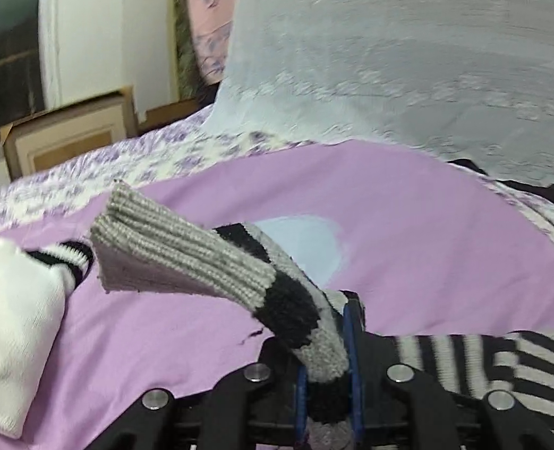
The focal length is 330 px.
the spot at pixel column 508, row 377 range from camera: 18 cm
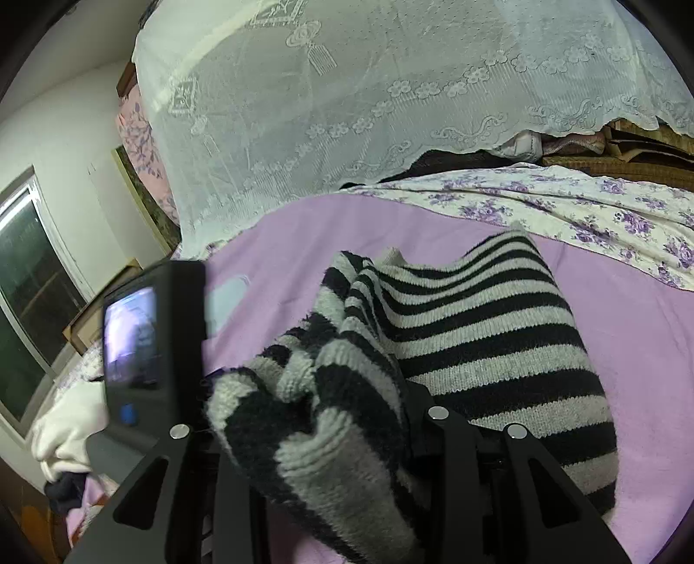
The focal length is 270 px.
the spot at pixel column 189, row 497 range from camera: 5 cm
